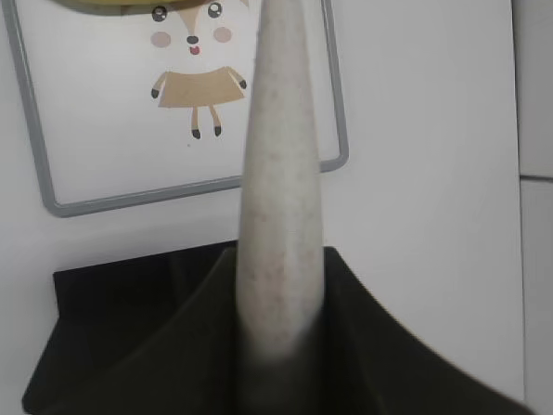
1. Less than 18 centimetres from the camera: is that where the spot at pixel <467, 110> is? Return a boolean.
false
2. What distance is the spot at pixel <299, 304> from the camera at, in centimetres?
about 8.8 centimetres
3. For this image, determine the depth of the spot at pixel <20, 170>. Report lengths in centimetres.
about 30.3 centimetres
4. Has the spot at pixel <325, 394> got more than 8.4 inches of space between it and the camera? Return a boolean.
false
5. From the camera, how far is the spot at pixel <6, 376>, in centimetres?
about 31.7 centimetres
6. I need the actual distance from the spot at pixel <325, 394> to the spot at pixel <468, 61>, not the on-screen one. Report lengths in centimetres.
about 37.1 centimetres
